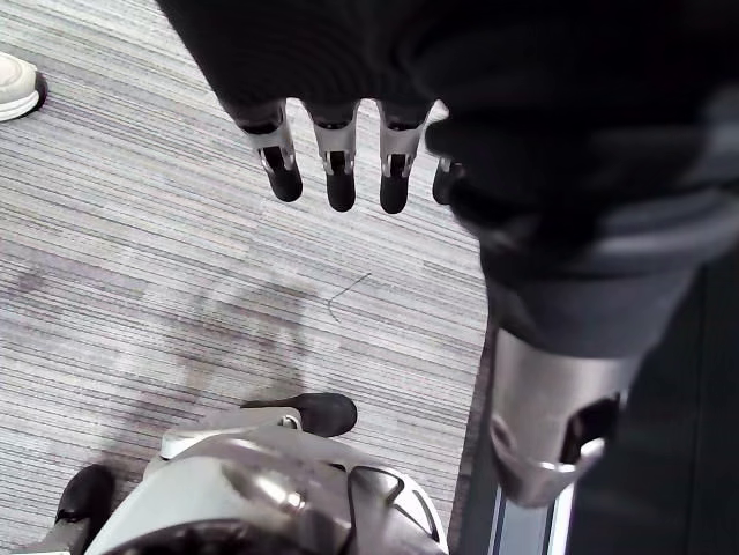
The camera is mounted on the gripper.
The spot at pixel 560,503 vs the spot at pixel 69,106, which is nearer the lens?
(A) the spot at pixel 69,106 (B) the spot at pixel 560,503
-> B
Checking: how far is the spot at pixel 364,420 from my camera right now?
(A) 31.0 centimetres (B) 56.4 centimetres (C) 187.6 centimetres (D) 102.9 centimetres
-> B
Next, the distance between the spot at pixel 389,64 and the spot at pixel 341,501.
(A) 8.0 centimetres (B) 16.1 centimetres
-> B
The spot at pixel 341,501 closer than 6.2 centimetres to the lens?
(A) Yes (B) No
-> B
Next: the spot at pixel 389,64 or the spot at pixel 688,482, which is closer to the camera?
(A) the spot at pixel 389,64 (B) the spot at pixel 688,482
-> A
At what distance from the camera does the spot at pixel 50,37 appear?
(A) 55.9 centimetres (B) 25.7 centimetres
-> A
